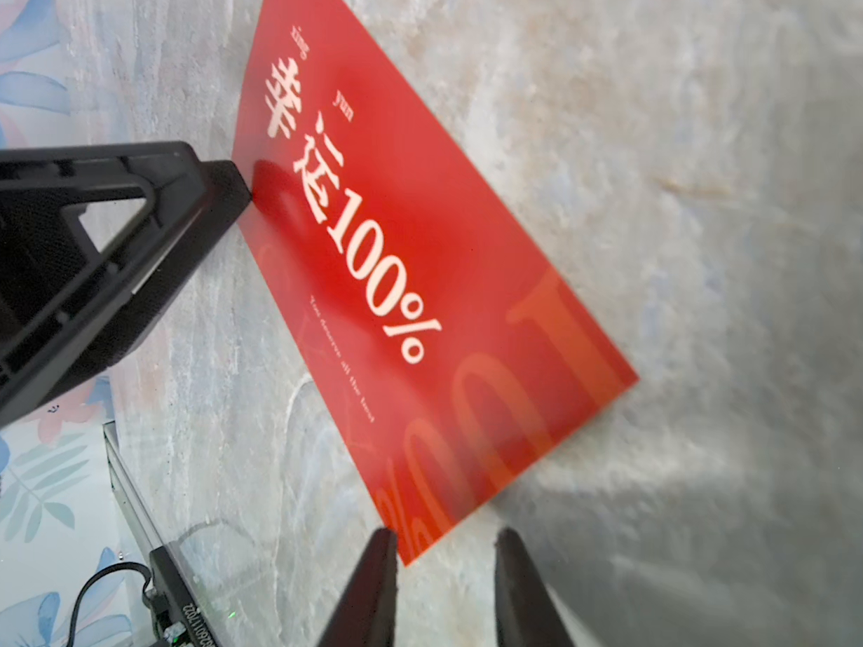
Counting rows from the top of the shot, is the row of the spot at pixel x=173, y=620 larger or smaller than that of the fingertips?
Larger.
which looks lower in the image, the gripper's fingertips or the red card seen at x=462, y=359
The gripper's fingertips.
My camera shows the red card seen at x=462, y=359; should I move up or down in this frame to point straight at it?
Up.
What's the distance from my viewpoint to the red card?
Around 10.5 centimetres.
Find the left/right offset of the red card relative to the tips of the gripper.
Right: 0.1 centimetres.
